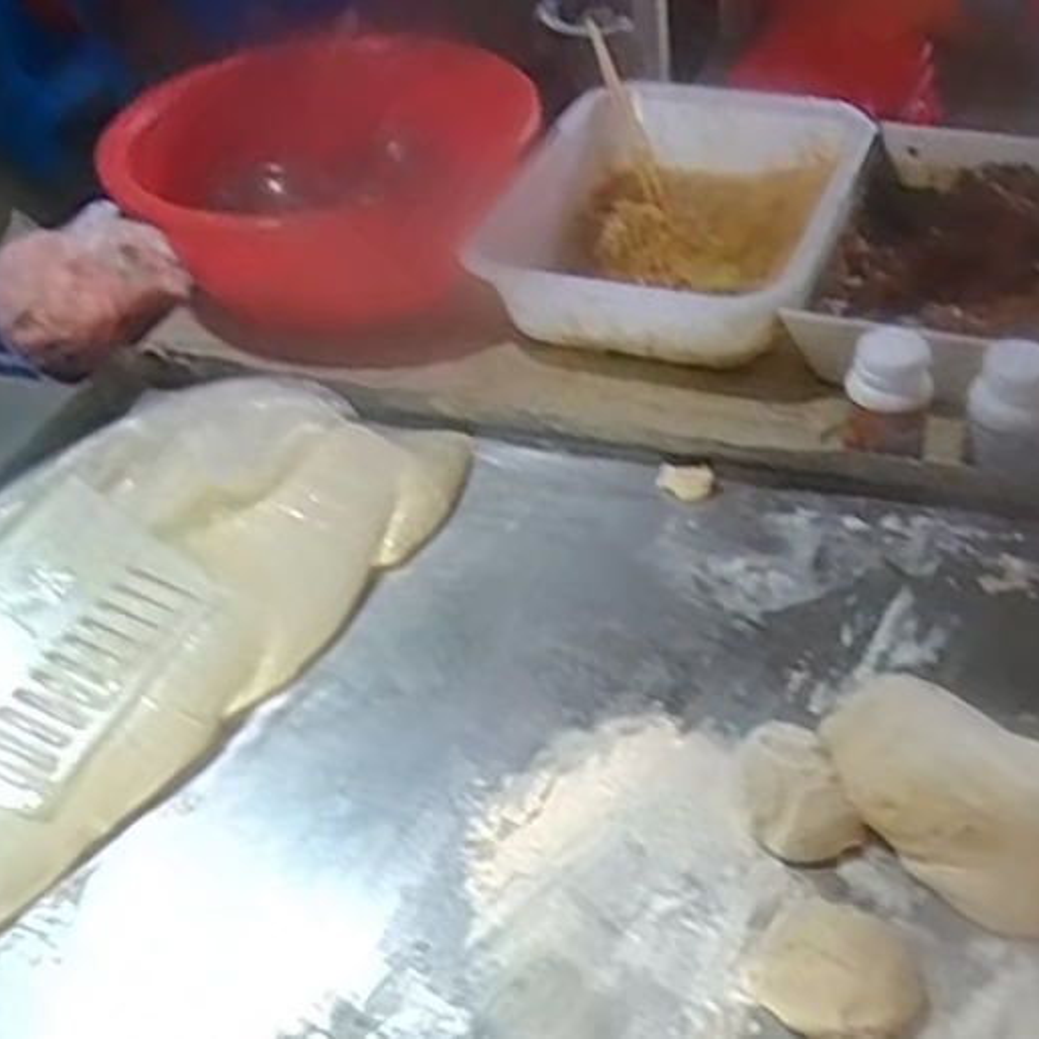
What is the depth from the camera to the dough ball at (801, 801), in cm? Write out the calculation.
Edges: (757, 726), (827, 862)
Real size across the view ≈ 7.2 cm
Size in pixels = √((827 − 757)² + (862 − 726)²) = 153 px
Focal length ≈ 1220 px
Depth = focal length × real size / size in pixels = 1220 × 7.2 / 153 = 57.4 cm
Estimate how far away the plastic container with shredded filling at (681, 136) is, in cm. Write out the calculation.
Edges: (478, 226), (843, 226)
Real size across the view ≈ 28.4 cm
Size in pixels = 843 − 478 = 365 px
Depth = focal length × real size / size in pixels = 1220 × 28.4 / 365 = 94.9 cm
